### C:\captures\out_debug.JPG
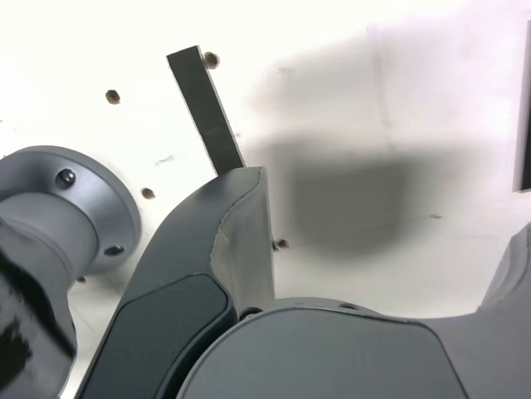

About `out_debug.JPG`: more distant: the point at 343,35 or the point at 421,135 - The point at 421,135
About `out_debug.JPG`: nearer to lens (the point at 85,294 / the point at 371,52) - The point at 371,52
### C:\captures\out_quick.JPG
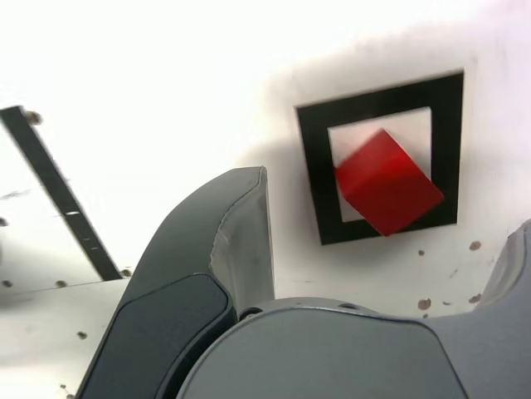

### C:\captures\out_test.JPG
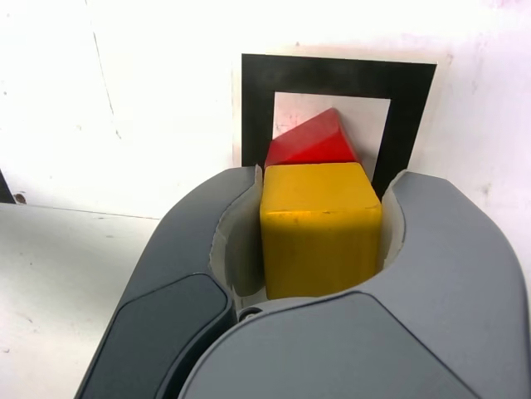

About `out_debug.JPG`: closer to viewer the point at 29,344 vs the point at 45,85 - The point at 29,344
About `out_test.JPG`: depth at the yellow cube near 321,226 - 10 cm
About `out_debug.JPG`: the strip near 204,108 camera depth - 19 cm
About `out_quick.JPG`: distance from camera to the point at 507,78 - 18 cm
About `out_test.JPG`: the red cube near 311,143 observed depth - 15 cm
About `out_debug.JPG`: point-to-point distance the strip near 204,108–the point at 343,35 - 9 cm
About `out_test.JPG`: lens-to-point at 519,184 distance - 19 cm
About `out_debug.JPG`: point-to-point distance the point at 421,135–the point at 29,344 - 24 cm
